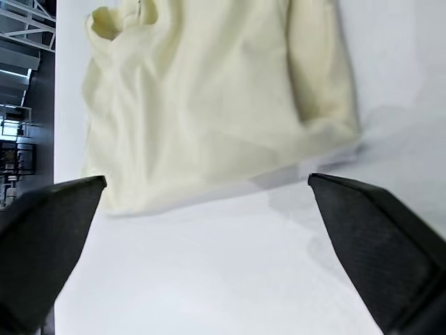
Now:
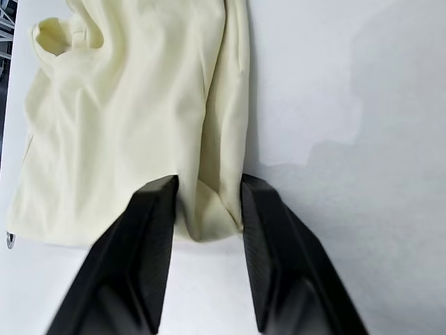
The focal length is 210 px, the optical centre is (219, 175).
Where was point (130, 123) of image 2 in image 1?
[188, 117]
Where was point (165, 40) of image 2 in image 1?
[222, 39]
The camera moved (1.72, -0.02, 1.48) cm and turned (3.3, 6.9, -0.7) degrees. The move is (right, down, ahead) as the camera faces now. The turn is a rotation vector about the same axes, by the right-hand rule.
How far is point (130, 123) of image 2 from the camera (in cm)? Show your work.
In image 1: (188, 117)
Lens distortion: small
Without the rotation = (188, 117) rotated by (-3.3, -6.9, 0.7) degrees = (163, 128)
Disparity in x = 163 − 130 = 33 px
Pixels from centre = 163 − 219 = -56 px
Depth = (focal length × move right − pixels from centre × move ahead) / disparity = (210 × 1.72 − (-56) × 1.48) / 33 = (361.2 − (-82.88)) / 33 = 444.08 / 33 = 13.5 cm
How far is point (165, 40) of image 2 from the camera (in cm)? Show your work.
In image 1: (222, 39)
Lens distortion: small
Without the rotation = (222, 39) rotated by (-3.3, -6.9, 0.7) degrees = (199, 55)
Disparity in x = 199 − 165 = 34 px
Pixels from centre = 199 − 219 = -20 px
Depth = (focal length × move right − pixels from centre × move ahead) / disparity = (210 × 1.72 − (-20) × 1.48) / 34 = (361.2 − (-29.6)) / 34 = 390.8 / 34 = 11.5 cm
